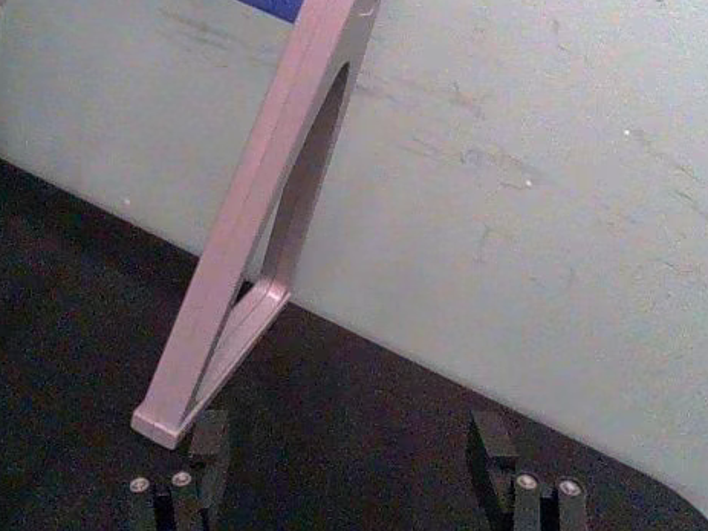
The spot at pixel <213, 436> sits 15.1 cm from the camera.
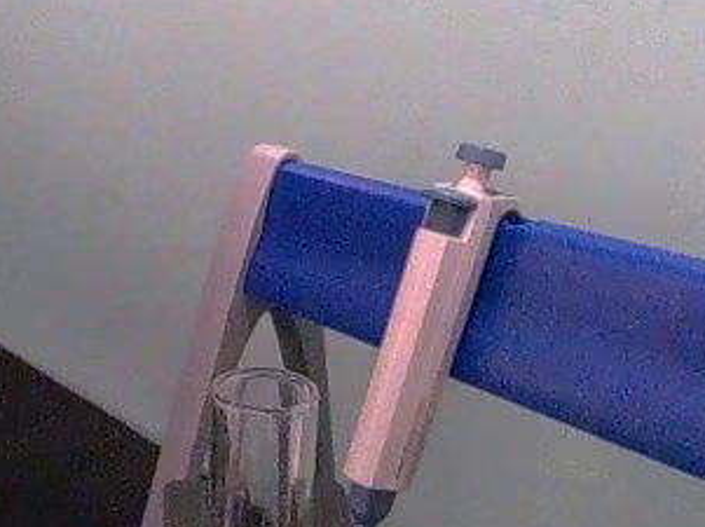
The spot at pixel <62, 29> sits 72.4 cm from the camera.
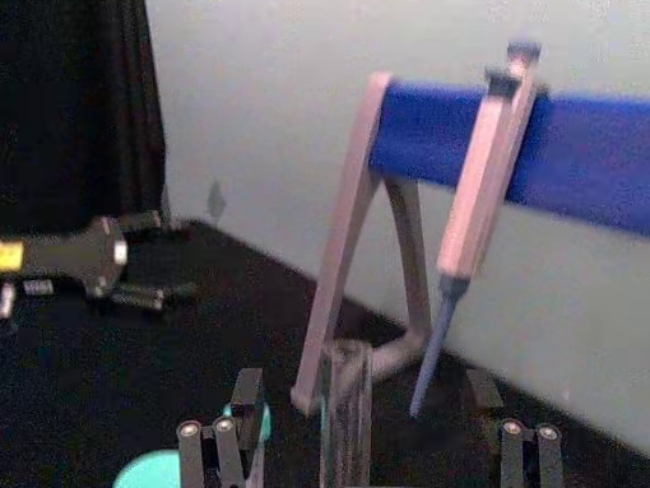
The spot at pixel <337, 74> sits 56.8 cm from the camera.
